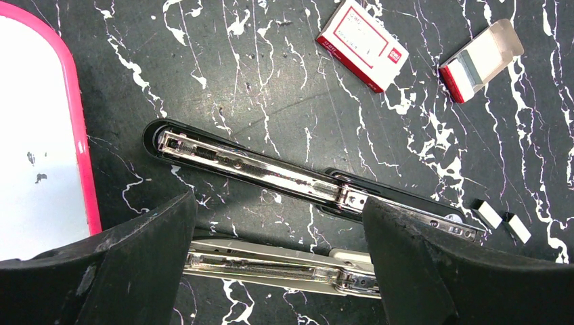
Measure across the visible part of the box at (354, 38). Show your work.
Real span ≈ 7.0 cm
Edge pixels: (331, 17), (396, 75)
Span in the image = √((396 − 331)² + (75 − 17)²) = 87 px
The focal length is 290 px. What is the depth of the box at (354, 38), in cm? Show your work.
Depth = focal length × real span / span in the image = 290 × 7.0 / 87 = 23.3 cm
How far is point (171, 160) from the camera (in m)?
0.187
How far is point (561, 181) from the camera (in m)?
0.317
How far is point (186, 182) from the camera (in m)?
0.213
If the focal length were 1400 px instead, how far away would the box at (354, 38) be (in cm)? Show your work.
Depth = focal length × real span / span in the image = 1400 × 7.0 / 87 = 112.6 cm
